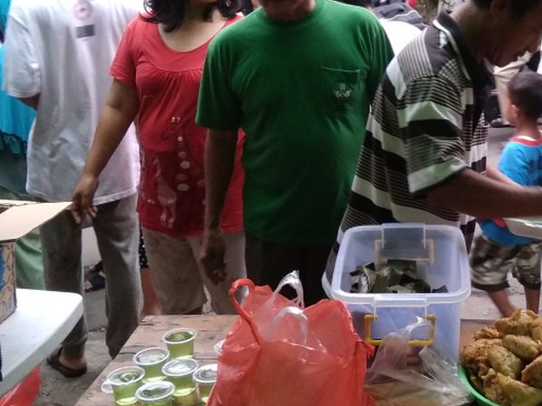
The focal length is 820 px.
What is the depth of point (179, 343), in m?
2.035
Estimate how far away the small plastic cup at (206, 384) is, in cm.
187.2
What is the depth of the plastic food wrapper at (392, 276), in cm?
189.5
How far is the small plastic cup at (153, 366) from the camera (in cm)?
193.9
